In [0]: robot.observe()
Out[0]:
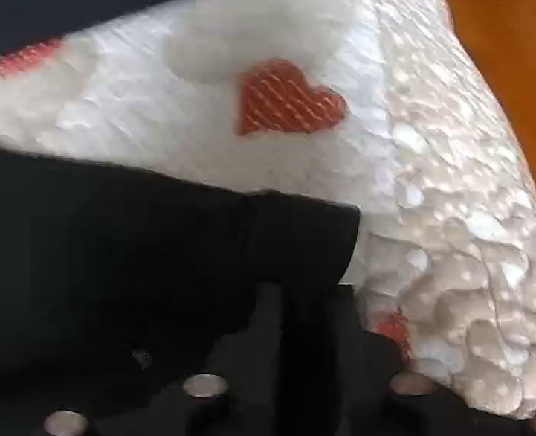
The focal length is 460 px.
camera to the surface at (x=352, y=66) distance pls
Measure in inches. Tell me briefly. Maybe 7.6 inches.
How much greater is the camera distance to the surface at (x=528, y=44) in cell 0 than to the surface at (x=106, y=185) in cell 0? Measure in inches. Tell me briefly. Close to 30.4 inches.
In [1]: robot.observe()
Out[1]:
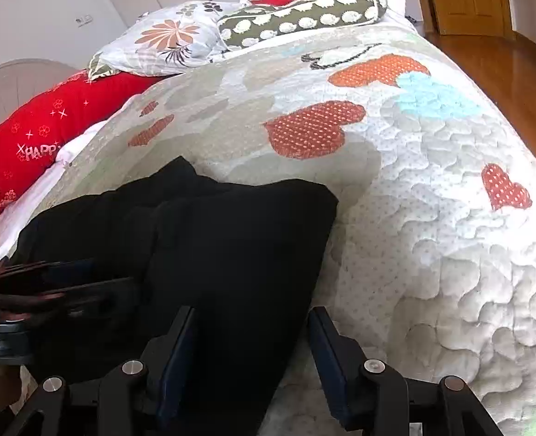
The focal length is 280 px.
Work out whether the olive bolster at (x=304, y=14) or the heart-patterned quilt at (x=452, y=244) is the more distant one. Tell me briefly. The olive bolster is the more distant one.
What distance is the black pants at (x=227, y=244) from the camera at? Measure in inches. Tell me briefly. 5.6 inches or so.
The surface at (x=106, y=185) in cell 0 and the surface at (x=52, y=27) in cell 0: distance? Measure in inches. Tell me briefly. About 4.9 inches.
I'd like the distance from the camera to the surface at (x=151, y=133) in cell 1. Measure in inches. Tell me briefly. 16.3 inches, roughly.
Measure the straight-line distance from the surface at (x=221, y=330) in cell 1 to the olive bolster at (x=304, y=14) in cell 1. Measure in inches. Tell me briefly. approx 26.0 inches
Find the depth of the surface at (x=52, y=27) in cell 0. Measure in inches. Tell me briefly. 8.4 inches from the camera.
